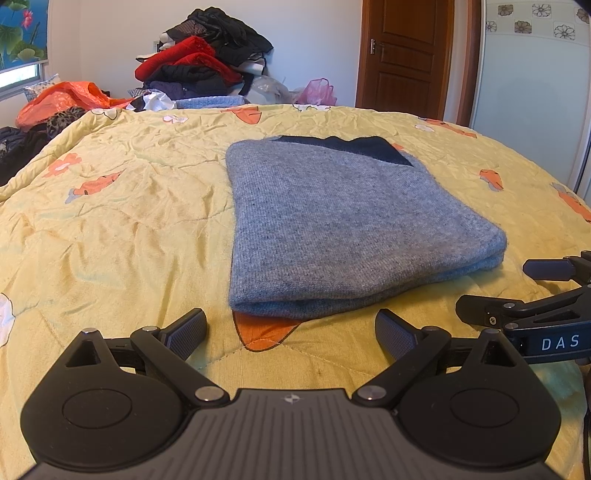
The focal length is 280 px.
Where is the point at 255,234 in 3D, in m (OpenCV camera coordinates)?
(-0.021, -0.007, 0.163)

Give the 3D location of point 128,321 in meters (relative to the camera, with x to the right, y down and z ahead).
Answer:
(-0.096, 0.045, 0.138)

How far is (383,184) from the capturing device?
217 millimetres

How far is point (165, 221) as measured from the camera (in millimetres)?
221

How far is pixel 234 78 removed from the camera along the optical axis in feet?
5.096

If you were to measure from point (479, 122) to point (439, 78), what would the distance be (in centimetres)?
127.1

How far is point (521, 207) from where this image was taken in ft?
0.913

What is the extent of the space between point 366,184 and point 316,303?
0.116 m

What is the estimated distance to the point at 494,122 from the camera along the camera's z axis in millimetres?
985

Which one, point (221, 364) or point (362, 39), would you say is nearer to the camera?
point (221, 364)

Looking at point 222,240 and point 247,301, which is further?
point 222,240

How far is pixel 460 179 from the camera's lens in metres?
0.330

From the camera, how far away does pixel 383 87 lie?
2.010 meters

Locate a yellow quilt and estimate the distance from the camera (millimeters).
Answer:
(122, 221), 217 millimeters

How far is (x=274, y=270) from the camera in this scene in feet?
0.481

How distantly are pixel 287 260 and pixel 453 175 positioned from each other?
324 millimetres

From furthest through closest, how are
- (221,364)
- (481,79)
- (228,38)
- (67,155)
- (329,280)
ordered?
(228,38)
(481,79)
(67,155)
(329,280)
(221,364)

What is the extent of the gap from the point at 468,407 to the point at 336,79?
245.8 cm
